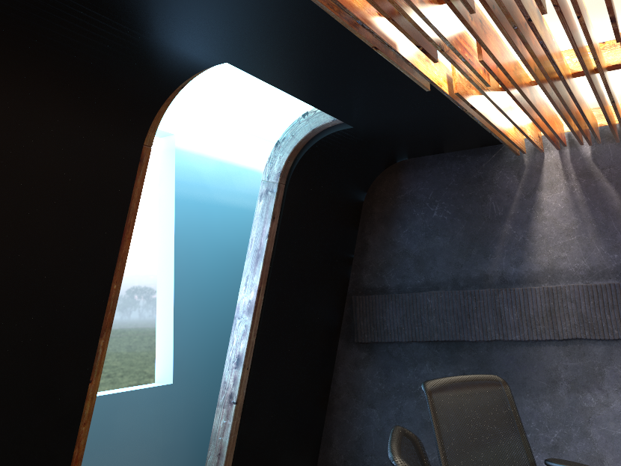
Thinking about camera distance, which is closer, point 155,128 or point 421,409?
point 155,128

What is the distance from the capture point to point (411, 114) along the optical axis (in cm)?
499

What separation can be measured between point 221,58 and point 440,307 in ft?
12.0

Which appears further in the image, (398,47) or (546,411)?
(546,411)

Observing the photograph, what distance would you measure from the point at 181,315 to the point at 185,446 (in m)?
1.09

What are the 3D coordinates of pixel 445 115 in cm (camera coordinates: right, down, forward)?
(106, -91, 508)

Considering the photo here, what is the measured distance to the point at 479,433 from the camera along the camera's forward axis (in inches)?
145

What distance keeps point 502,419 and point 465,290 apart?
8.65 ft

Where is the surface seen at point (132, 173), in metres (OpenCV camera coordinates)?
(-1.09, -0.36, 3.98)

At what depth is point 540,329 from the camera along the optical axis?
19.6 ft

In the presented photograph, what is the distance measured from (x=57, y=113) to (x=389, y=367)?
4.30 meters

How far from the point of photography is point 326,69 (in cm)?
395

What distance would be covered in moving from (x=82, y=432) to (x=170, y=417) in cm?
182

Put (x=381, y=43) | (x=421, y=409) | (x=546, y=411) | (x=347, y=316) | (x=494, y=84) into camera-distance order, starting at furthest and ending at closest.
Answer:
1. (x=347, y=316)
2. (x=421, y=409)
3. (x=546, y=411)
4. (x=494, y=84)
5. (x=381, y=43)

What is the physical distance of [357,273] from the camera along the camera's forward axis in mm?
6878

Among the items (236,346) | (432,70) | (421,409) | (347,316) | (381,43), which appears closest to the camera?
(381,43)

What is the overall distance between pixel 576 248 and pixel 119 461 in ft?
13.6

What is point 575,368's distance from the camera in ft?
19.2

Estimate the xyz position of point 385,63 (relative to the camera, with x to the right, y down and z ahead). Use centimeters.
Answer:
(46, -102, 389)

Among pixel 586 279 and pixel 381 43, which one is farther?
pixel 586 279

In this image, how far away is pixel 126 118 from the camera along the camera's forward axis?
3817mm

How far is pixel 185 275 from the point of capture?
6162 millimetres

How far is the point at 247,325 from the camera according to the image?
5.50 meters
